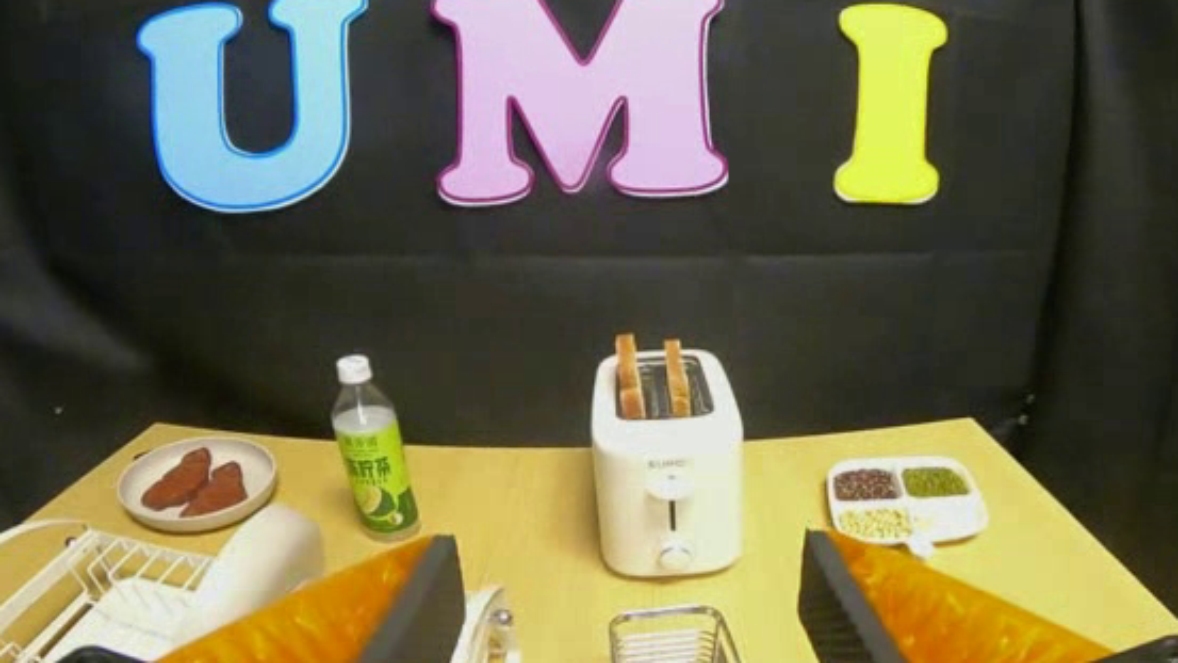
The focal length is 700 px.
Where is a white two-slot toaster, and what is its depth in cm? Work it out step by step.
Location: (659, 459)
Edge pixels: (592, 466), (739, 459)
Size in pixels = √((739 − 592)² + (466 − 459)²) = 147 px
Actual size ≈ 11.4 cm
Depth = focal length × actual size ÷ size in pixels = 700 × 11.4 ÷ 147 = 54.3 cm
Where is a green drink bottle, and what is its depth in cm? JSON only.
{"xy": [365, 421], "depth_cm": 56.2}
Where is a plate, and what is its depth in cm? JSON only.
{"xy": [233, 448], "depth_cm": 69.8}
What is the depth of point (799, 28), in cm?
81.1
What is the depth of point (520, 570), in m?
0.57
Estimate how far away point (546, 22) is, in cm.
76.9
